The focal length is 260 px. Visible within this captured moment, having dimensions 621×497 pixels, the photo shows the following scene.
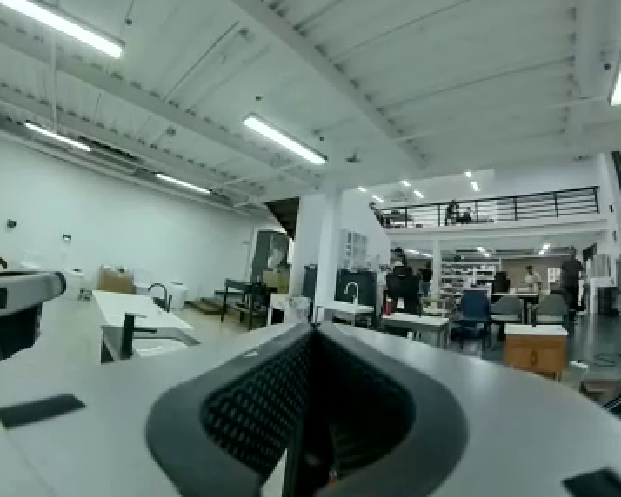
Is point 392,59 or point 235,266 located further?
point 235,266

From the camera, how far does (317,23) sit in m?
1.402

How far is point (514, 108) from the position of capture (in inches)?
75.07

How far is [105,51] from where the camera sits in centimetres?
131.5

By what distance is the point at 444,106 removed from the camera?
83.83 inches

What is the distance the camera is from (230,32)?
60.64 inches

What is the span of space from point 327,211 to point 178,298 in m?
3.544

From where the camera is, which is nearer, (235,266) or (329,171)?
(329,171)

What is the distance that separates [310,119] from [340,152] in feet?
2.823

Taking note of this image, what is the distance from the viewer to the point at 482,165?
9.204 ft

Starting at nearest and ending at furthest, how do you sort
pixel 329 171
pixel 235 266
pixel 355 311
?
pixel 355 311 → pixel 329 171 → pixel 235 266

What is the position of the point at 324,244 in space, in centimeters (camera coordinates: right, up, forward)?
(21.8, 6.4, 416.5)

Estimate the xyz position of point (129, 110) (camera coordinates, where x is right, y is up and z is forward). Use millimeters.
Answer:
(-2457, 1730, 2805)

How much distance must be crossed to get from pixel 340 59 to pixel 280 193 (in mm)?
3381

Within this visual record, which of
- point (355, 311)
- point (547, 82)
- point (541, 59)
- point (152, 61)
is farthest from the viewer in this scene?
point (355, 311)

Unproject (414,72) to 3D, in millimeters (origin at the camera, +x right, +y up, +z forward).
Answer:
(866, 1425, 1750)

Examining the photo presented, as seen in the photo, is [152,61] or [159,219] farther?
[159,219]

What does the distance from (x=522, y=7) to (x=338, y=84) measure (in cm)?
147.8

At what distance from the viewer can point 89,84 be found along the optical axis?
193.0 cm

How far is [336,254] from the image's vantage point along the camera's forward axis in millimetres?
4169

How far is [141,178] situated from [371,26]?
202.38 inches

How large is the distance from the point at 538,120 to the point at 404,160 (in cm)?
176.3

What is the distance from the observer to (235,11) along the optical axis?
1.181m
